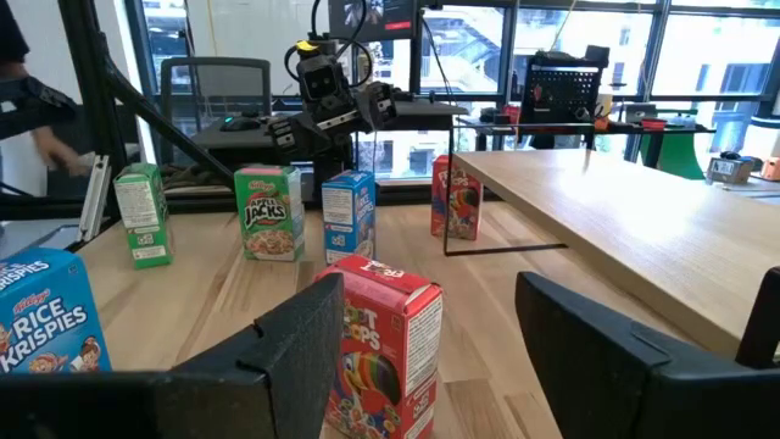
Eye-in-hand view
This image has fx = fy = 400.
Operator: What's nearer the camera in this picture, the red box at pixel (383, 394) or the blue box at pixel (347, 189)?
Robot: The red box
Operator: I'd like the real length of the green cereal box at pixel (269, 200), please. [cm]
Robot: 12.7 cm
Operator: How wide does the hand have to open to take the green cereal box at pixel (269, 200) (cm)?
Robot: 8.4 cm
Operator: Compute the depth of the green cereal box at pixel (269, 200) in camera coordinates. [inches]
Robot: 20.1 in
